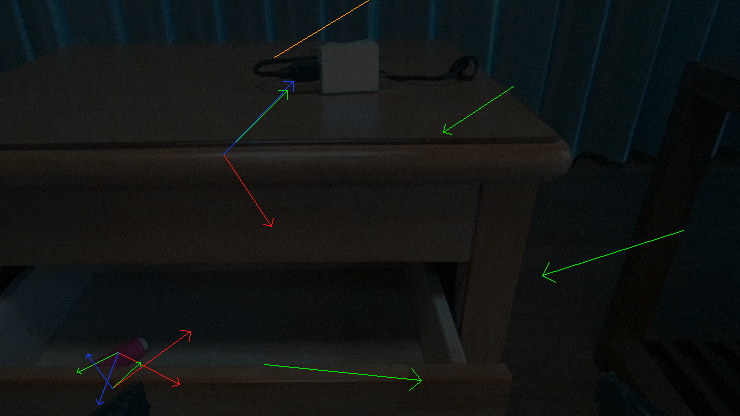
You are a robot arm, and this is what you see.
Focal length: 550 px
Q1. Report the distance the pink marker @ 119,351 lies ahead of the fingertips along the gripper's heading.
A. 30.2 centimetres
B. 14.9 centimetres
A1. A

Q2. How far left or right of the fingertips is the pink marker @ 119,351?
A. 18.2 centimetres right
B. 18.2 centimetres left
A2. B

